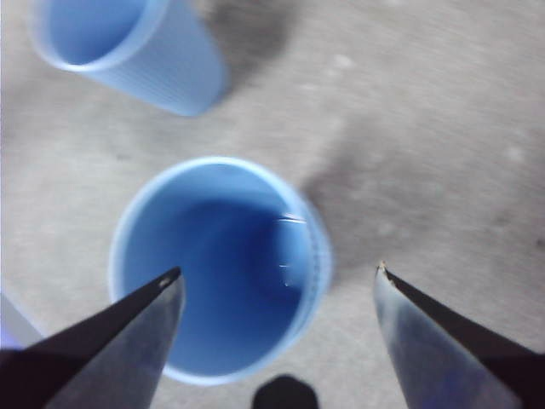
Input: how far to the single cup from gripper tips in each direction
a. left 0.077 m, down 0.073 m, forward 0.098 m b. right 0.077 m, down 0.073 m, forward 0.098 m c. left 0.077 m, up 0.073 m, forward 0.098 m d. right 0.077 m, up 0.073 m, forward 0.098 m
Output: c
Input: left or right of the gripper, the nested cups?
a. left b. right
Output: a
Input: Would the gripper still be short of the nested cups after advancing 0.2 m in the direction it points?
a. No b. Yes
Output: a
